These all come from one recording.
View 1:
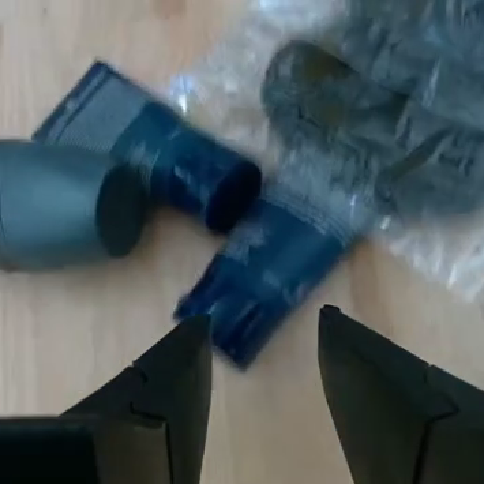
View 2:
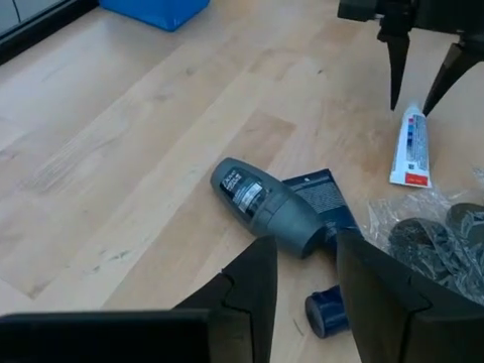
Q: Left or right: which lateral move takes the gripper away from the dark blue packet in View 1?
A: right
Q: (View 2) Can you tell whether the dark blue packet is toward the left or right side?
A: right
